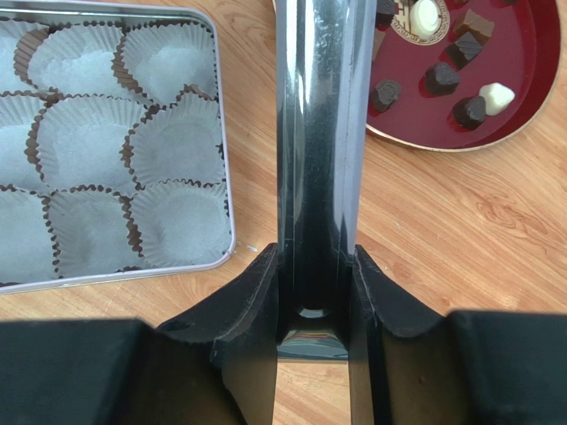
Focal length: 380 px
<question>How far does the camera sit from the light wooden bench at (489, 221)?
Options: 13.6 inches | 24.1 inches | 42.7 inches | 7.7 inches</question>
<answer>13.6 inches</answer>
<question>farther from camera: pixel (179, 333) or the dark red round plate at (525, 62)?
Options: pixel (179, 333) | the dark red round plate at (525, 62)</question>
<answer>the dark red round plate at (525, 62)</answer>
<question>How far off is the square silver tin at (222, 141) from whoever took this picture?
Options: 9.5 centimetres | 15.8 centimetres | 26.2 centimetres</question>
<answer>26.2 centimetres</answer>
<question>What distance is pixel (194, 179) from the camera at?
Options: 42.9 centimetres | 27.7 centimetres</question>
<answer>27.7 centimetres</answer>
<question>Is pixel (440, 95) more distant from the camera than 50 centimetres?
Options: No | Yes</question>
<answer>No</answer>
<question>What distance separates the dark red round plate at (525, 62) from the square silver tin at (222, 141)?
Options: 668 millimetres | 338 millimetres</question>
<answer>338 millimetres</answer>
